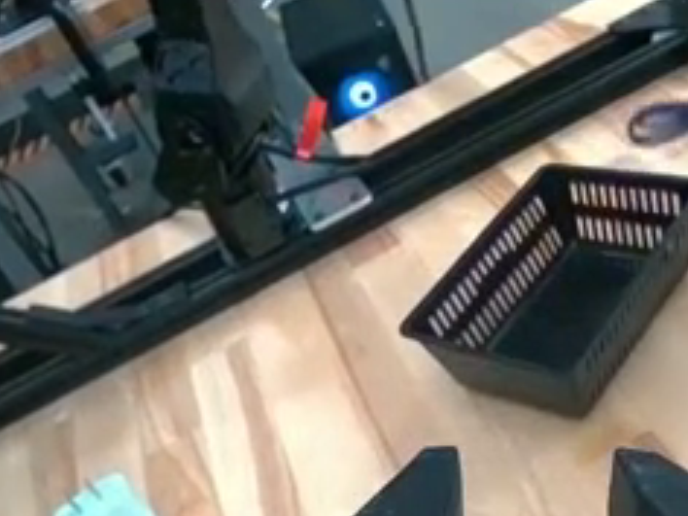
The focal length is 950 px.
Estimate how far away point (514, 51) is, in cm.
83.2
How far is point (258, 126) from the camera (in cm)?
63.3
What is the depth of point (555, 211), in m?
0.58
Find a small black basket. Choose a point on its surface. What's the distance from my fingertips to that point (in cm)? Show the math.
Where the fingertips would meet: pixel (554, 497), depth ≈ 10.9 cm
Small black basket: pixel (540, 307), depth ≈ 56.5 cm
Ahead = object depth − fingertip depth = 56.5 − 10.9 = 45.6 cm
Right of the fingertips ≈ 3.6 cm
Down from the fingertips ≈ -3.5 cm
Straight-line distance = √(ahead² + right² + down²) = √(45.6² + 3.6² + (-3.5)²) = 45.9 cm
